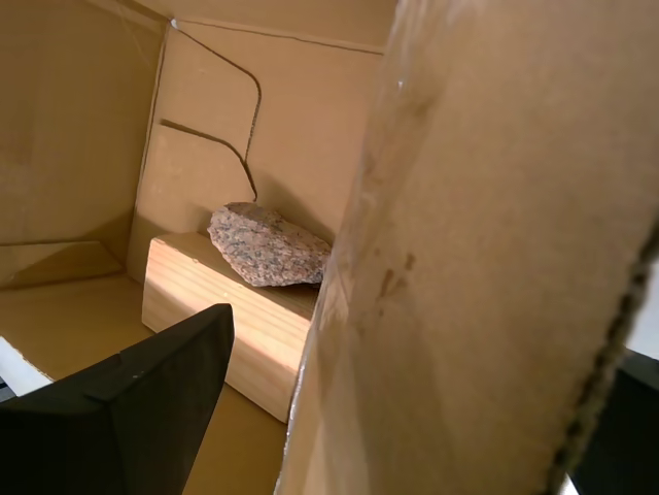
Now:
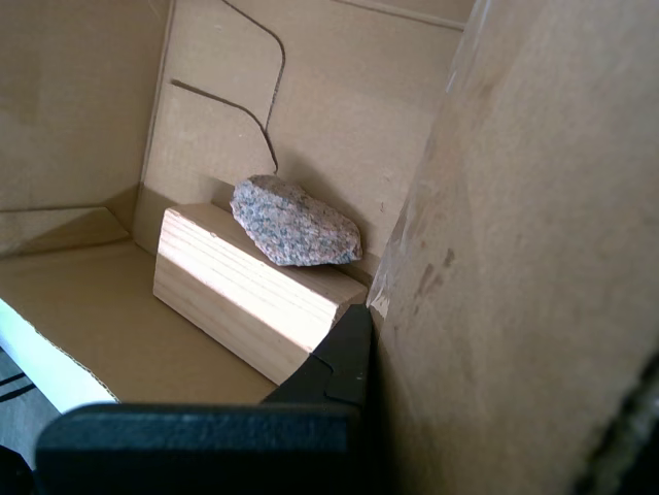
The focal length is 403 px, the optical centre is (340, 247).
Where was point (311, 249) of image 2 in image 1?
[284, 268]
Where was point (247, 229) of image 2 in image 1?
[223, 252]
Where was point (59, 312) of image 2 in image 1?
[47, 340]
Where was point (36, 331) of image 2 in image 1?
[24, 359]
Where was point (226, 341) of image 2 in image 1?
hidden
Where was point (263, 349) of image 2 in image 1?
[243, 369]
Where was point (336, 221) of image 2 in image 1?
[309, 242]
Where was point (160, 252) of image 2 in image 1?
[147, 280]
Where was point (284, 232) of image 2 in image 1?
[259, 254]
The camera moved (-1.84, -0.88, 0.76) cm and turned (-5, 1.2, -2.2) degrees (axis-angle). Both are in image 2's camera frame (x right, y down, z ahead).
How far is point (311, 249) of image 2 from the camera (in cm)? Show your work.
Match in image 1: (284, 268)
Lens distortion: small
Corrected for the turn = (284, 268) rotated by (5, -1.2, 2.2) degrees = (275, 230)
Shift in x = 275 - 311 = -36 px
Pixels from centre = 275 - 340 = -65 px
Depth = (focal length * move right - pixels from centre * move ahead) / shift = (403 * (-1.84) - (-65) * 0.76) / (-36) = (-741.52 - (-49.4)) / (-36) = -692.12 / (-36) = 19.2 cm
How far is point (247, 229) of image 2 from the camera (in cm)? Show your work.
Match in image 1: (223, 252)
Lens distortion: small
Corrected for the turn = (223, 252) rotated by (5, -1.2, 2.2) degrees = (214, 212)
Shift in x = 214 - 247 = -33 px
Pixels from centre = 214 - 340 = -126 px
Depth = (focal length * move right - pixels from centre * move ahead) / shift = (403 * (-1.84) - (-126) * 0.76) / (-33) = (-741.52 - (-95.76)) / (-33) = -645.76 / (-33) = 19.6 cm
